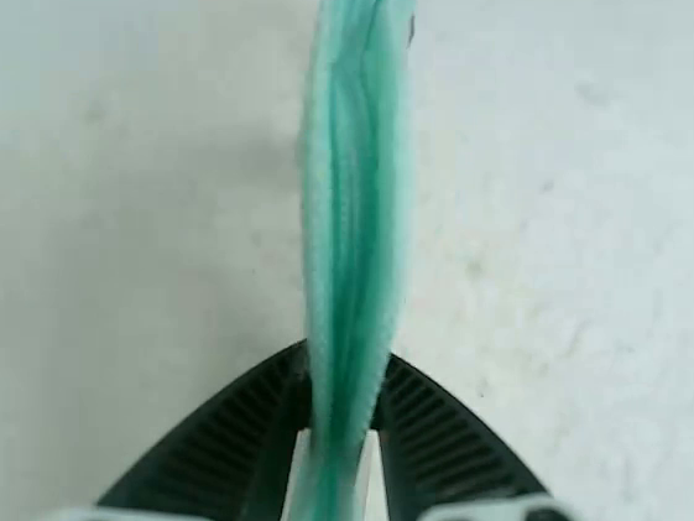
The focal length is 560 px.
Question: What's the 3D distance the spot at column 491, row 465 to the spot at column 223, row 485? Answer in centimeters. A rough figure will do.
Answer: 4

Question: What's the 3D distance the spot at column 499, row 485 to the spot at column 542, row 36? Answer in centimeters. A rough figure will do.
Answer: 30

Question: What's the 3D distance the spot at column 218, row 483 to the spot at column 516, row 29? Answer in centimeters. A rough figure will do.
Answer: 30

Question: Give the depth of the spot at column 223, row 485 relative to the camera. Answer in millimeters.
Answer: 87

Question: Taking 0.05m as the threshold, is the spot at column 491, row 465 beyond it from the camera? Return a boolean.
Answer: true

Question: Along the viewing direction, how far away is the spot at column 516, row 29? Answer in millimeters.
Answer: 315

